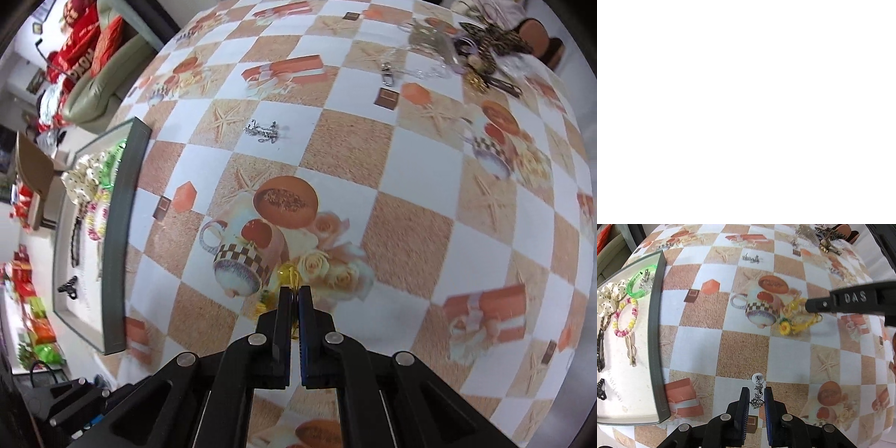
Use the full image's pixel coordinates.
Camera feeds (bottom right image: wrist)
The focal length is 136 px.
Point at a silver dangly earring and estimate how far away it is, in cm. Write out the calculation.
Location: (757, 397)
Edges: (756, 408), (758, 372)
Span in pixels = √((758 − 756)² + (408 − 372)²) = 36 px
Real span ≈ 3.8 cm
Distance = focal length × real span ÷ span in pixels = 136 × 3.8 ÷ 36 = 14.4 cm
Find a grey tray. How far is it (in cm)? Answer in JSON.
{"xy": [655, 328], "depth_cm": 14.9}
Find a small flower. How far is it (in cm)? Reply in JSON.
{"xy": [785, 326], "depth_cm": 18.6}
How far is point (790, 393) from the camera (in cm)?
18.2
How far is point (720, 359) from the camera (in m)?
0.173
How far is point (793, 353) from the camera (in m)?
0.193
